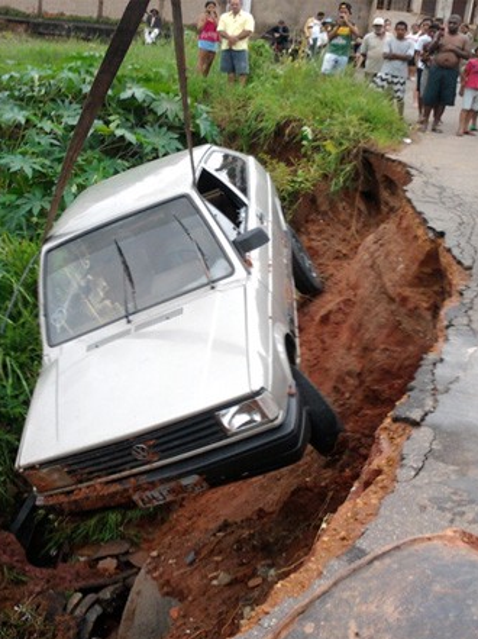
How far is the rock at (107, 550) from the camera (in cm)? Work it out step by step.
Opposite edges: (75, 554), (131, 545)
True size ≈ 39.5 cm
Size in the image = √((131 − 75)² + (554 − 545)²) = 57 px
Focal length ≈ 890 px
Depth = focal length × true size ÷ size in the image = 890 × 39.5 ÷ 57 = 616.8 cm
